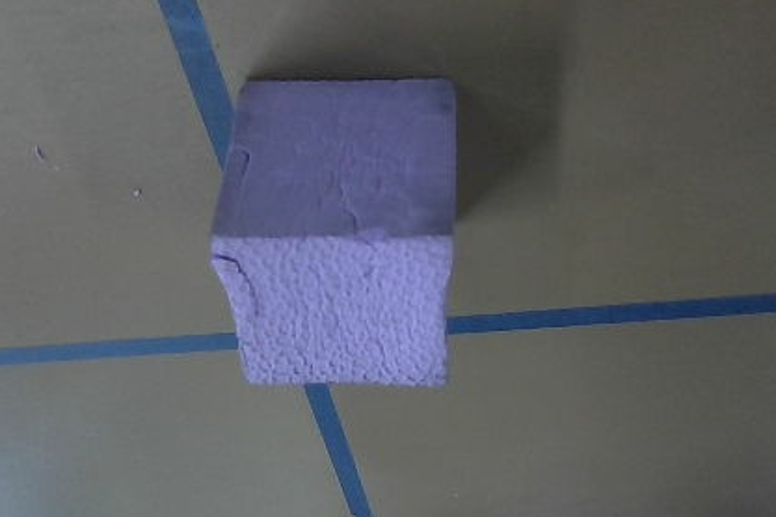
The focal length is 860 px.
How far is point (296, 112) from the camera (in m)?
0.23
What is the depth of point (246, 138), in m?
0.22
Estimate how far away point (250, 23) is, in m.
0.23
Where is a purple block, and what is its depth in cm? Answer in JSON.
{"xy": [339, 185], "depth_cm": 20.5}
